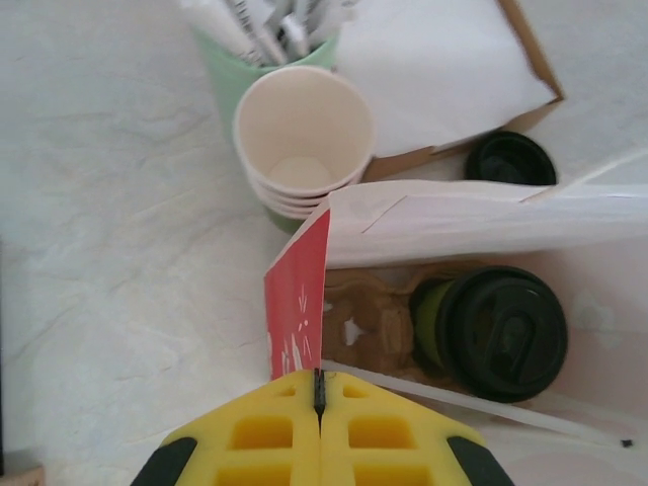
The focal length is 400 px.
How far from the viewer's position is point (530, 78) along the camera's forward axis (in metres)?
0.40

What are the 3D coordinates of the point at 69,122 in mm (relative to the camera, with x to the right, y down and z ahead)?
(-254, -125, 402)

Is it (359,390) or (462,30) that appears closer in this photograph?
(359,390)

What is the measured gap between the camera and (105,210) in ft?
1.26

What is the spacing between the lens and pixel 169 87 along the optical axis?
0.42m

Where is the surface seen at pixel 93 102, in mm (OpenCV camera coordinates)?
(-233, -147, 409)

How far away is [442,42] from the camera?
1.334ft

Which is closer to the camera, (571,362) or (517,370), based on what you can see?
(517,370)

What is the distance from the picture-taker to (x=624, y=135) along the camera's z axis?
44.6 cm

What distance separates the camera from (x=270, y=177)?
0.35 m

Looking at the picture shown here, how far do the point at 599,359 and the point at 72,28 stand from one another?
0.57 metres

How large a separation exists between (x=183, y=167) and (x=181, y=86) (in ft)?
0.30

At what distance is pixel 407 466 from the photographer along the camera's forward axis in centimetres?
5.8

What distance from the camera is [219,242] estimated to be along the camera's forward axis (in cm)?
38.5

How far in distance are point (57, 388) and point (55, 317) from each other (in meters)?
0.06

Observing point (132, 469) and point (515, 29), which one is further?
point (515, 29)

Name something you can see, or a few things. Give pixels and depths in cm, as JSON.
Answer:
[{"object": "cardboard carrier", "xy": [370, 328], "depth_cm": 32.9}, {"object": "paper-filled box", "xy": [446, 71], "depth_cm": 40.0}, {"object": "loose black lid", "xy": [511, 158], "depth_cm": 40.5}, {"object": "takeout coffee", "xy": [501, 332], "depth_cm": 24.7}]
